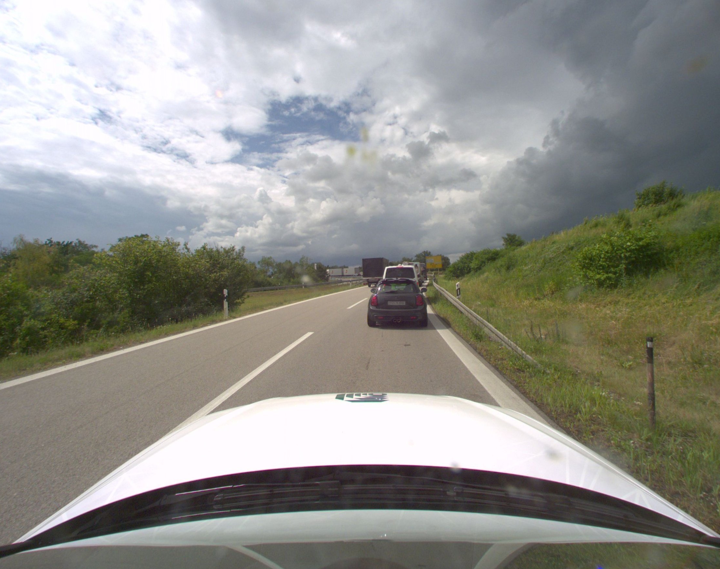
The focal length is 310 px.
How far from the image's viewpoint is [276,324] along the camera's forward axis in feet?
33.4

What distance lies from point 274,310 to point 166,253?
21.1 feet

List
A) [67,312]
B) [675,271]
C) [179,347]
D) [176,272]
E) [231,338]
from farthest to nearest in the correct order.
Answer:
[176,272] → [67,312] → [675,271] → [231,338] → [179,347]

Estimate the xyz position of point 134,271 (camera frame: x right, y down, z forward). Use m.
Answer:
(-10.59, -0.63, 14.65)

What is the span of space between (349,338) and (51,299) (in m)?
12.7

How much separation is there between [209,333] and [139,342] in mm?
1643

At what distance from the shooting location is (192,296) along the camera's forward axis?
17458 mm

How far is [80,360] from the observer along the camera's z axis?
611 cm

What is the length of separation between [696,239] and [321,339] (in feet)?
46.6

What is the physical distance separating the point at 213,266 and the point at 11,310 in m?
10.2

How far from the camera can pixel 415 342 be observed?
7034 millimetres

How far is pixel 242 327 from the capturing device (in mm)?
9647

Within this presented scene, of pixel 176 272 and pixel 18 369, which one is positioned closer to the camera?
pixel 18 369

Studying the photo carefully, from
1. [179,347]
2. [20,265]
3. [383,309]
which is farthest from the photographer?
[20,265]

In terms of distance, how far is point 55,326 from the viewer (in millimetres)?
11195

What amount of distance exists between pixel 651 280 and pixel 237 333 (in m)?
14.5

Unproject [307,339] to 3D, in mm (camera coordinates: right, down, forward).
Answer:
(-1243, 1295, 7521)

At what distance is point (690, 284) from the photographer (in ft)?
33.5

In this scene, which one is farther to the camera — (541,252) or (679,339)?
(541,252)

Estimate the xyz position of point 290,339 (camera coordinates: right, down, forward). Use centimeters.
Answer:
(-169, 131, 762)

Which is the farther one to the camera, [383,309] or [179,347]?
[383,309]

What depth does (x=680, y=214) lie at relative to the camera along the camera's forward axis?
19.1 metres

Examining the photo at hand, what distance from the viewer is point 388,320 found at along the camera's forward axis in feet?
29.0
